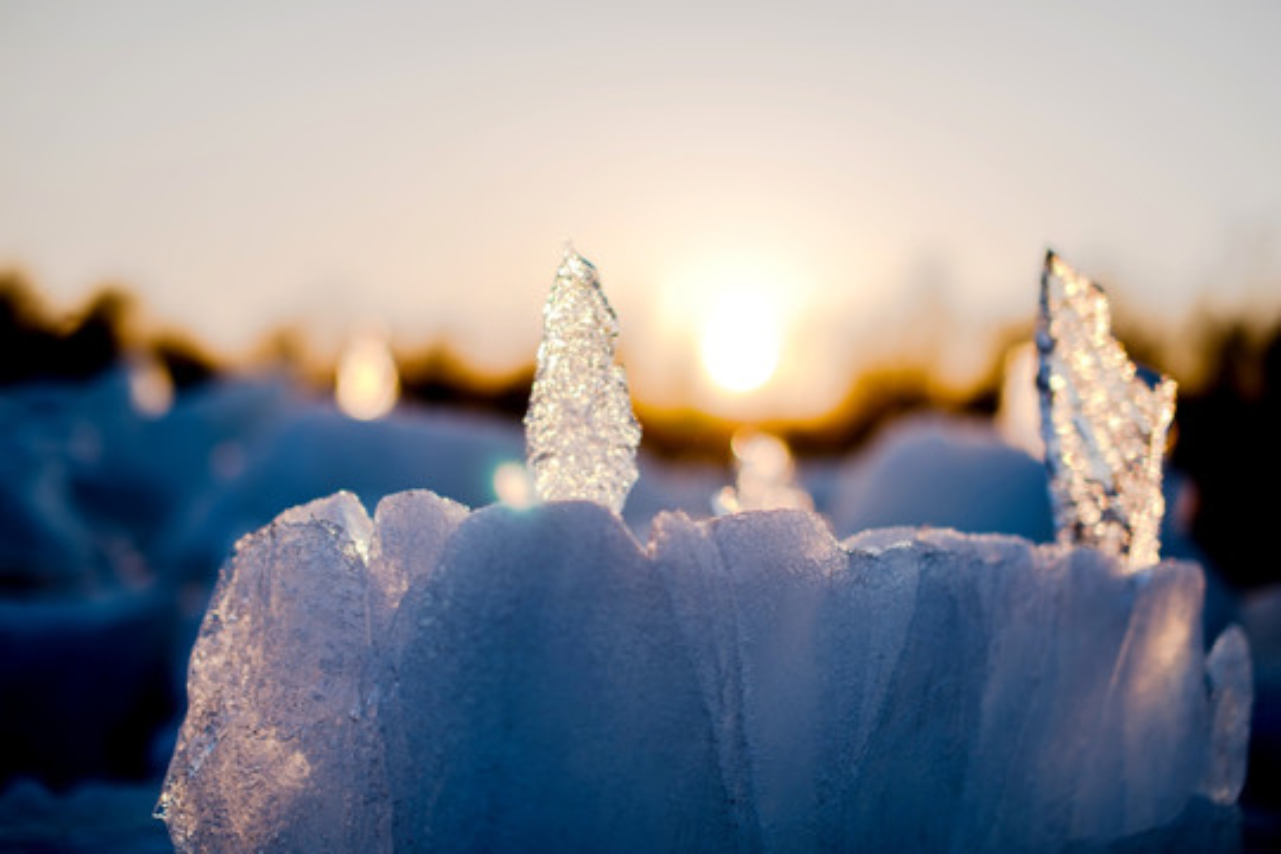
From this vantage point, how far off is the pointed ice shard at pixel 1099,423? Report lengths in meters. That's 0.502 meters.
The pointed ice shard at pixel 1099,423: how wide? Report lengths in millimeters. 39 millimeters or so.
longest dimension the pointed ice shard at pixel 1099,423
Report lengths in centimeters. That's around 9.5 centimeters.
